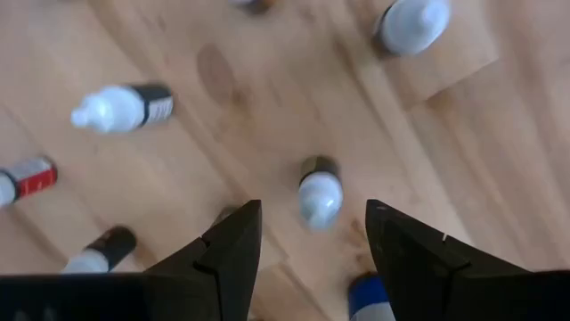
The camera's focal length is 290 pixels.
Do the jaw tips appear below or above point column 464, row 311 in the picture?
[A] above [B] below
A
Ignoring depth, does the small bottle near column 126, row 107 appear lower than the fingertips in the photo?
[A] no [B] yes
A
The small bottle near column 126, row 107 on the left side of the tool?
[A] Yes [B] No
A
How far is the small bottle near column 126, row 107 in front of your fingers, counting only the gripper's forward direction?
1.7 cm
